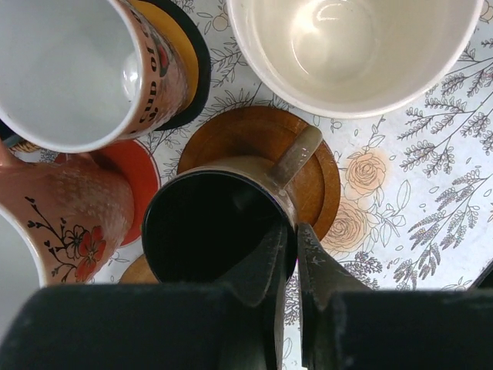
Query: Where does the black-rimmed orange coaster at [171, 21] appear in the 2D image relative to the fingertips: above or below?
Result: Above.
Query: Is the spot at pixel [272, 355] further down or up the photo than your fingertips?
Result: Down.
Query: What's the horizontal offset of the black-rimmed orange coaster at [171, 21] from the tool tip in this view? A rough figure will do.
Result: 8 cm to the left.
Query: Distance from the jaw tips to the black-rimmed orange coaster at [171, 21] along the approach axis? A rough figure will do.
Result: 13 cm.
